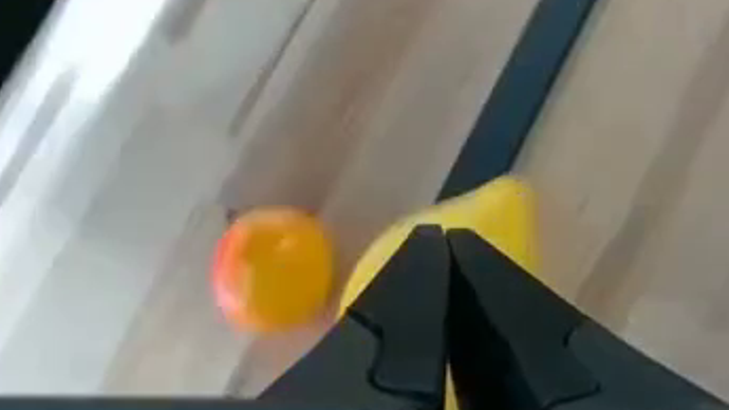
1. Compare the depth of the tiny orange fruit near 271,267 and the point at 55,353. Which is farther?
It's the point at 55,353.
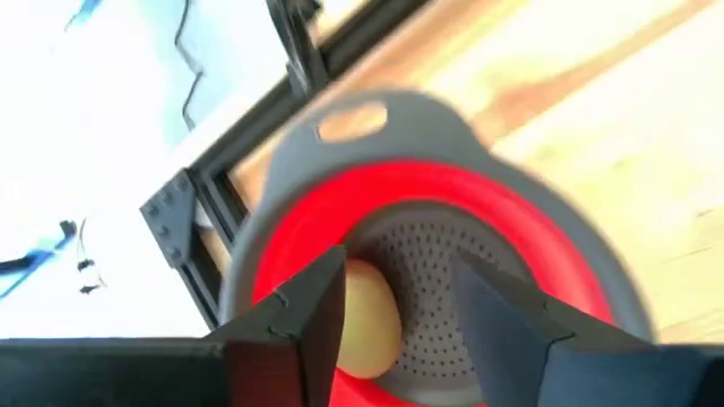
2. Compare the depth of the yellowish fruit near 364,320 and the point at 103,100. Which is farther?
It's the point at 103,100.
